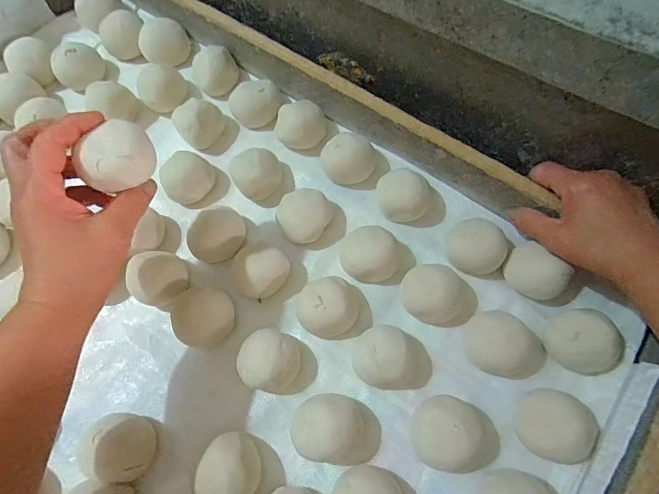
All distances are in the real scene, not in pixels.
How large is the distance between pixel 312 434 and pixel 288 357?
2.51 inches

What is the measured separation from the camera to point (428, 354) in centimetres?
36.4

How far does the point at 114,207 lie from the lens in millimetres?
275

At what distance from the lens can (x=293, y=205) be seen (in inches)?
15.28

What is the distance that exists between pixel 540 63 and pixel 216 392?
381mm

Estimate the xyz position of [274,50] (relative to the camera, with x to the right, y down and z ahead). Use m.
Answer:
(-0.060, -0.214, 0.430)

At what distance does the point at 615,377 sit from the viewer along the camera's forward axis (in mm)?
334

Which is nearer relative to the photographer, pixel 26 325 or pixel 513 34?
pixel 26 325

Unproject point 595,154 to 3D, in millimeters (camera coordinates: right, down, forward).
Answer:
(227, -79, 337)

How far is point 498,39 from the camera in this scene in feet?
0.963

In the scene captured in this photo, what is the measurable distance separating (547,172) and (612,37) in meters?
0.113

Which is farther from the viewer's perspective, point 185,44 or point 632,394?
point 185,44

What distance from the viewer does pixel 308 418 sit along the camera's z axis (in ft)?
1.045

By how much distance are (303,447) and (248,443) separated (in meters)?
0.048

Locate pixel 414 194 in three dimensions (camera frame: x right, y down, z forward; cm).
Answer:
(8.2, -5.1, 38.3)

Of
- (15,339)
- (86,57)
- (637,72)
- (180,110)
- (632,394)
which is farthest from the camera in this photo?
(86,57)

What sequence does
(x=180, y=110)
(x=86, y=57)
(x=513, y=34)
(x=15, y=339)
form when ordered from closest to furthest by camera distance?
(x=15, y=339) < (x=513, y=34) < (x=180, y=110) < (x=86, y=57)

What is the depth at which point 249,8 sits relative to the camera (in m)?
0.453

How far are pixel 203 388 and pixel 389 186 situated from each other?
0.862 ft

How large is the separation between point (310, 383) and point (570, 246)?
0.251 meters

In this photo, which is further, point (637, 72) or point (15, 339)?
point (637, 72)

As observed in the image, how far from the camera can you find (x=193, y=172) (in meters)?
0.411

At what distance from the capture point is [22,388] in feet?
0.736
